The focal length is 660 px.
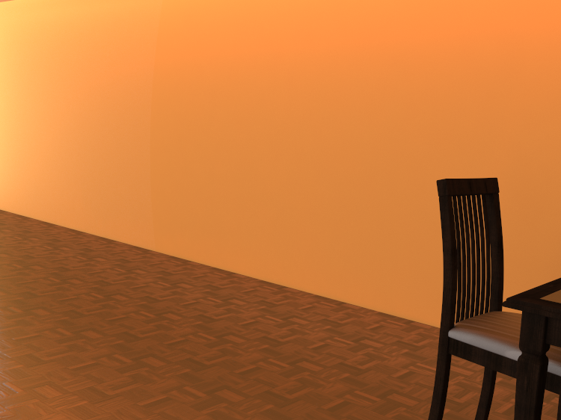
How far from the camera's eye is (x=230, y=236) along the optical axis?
411 centimetres

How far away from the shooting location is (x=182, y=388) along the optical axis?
2.30 m

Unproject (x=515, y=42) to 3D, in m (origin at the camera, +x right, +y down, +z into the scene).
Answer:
(1.02, -0.73, 2.83)

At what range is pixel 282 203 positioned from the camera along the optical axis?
3.80 metres

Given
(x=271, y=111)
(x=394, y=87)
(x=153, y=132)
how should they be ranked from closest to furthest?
(x=394, y=87) → (x=271, y=111) → (x=153, y=132)

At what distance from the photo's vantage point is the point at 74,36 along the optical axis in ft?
17.0

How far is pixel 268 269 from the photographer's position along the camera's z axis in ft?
12.8

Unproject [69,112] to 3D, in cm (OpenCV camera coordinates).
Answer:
(-166, -77, 528)

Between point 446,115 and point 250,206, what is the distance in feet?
4.53

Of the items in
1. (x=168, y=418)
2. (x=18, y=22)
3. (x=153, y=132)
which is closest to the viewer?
(x=168, y=418)

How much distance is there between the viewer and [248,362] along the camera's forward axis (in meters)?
2.59

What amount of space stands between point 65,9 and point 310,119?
268cm

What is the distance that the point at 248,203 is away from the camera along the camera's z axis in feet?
13.1

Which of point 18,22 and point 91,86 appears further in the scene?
point 18,22

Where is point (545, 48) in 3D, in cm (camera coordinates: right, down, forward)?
(112, -68, 274)

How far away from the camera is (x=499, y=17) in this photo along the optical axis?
287 centimetres

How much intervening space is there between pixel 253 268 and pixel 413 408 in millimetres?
1890

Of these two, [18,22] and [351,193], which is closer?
[351,193]

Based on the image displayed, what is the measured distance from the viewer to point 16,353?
256 centimetres

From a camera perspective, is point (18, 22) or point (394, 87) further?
point (18, 22)

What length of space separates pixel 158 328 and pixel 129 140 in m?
2.15

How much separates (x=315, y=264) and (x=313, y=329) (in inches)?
26.2

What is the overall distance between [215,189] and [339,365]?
6.11 feet
